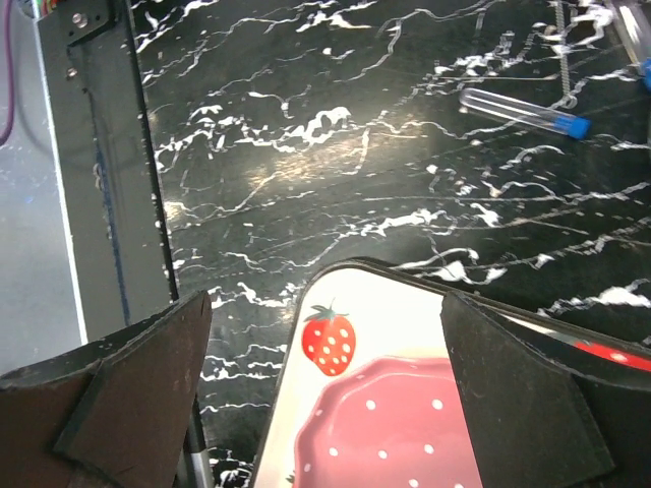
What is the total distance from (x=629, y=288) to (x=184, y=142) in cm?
38.5

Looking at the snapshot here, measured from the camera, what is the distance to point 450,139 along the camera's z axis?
0.301m

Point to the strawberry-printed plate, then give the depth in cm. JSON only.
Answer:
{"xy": [331, 341], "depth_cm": 32.7}

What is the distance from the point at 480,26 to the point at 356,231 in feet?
0.588

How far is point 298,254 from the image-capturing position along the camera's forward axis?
1.127ft

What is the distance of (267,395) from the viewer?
35.3cm

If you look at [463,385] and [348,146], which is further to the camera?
[348,146]

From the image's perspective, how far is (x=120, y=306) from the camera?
16.10 inches

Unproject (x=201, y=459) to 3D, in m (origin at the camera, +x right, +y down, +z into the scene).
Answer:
(-0.122, 0.201, 0.376)

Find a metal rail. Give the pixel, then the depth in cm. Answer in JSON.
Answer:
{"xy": [92, 173], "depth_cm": 42.3}

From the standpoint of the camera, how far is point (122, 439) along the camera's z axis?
8.6 centimetres

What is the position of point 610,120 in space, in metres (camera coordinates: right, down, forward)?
(0.190, -0.086, 0.265)

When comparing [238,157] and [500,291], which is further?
[238,157]

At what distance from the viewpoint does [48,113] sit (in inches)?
17.66

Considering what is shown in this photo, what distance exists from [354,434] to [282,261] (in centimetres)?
15.2

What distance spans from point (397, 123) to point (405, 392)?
0.678 ft

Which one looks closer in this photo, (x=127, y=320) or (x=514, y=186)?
(x=514, y=186)

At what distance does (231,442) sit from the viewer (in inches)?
14.40

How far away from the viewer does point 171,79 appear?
1.288 feet
